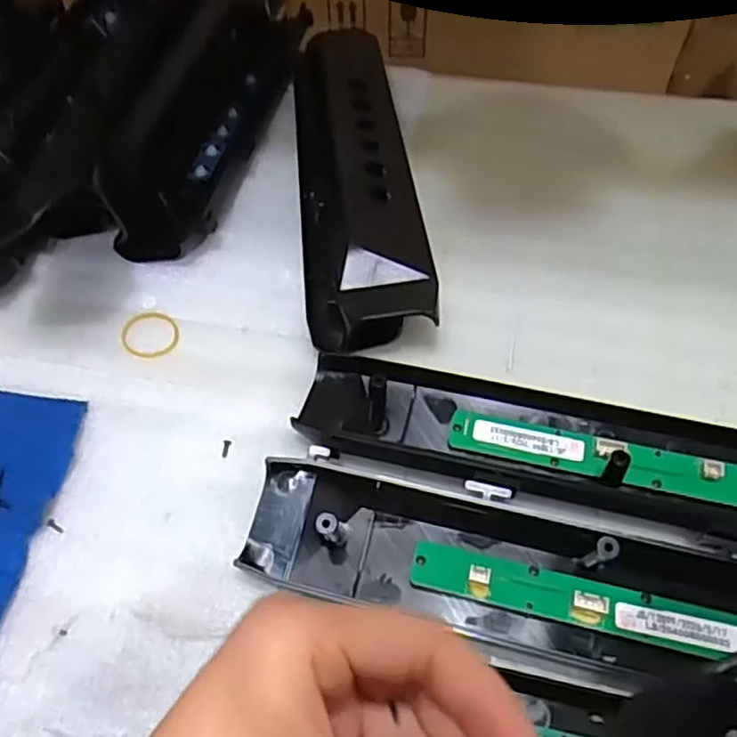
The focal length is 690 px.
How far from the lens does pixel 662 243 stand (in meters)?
0.40

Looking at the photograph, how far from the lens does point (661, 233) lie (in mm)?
404

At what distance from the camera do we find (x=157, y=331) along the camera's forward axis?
36.2 centimetres

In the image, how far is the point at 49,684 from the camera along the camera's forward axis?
0.26m

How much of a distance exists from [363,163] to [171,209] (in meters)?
0.11

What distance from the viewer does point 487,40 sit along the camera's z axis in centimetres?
96.9

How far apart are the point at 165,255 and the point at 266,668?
0.914 ft

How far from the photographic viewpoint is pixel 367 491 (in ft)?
0.94

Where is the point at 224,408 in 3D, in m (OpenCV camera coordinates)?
(-0.070, 0.020, 0.333)

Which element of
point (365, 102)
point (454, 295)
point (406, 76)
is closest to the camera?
point (454, 295)

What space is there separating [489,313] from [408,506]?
0.13 metres

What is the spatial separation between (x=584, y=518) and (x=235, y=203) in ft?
0.90

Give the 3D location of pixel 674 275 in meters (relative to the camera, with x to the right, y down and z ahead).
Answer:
(0.172, -0.052, 0.387)

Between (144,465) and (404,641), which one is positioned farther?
(144,465)

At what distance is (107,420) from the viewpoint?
0.33m

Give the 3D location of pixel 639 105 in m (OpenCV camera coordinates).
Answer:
(0.189, -0.184, 0.480)

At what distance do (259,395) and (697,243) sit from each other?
0.27m

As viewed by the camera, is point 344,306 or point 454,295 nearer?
point 344,306

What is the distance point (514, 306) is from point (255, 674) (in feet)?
0.83

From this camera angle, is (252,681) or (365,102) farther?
(365,102)

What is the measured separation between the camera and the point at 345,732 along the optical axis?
19.4 centimetres

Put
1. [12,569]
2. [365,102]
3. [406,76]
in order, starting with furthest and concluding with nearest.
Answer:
1. [406,76]
2. [365,102]
3. [12,569]

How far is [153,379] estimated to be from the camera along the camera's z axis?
0.35 m
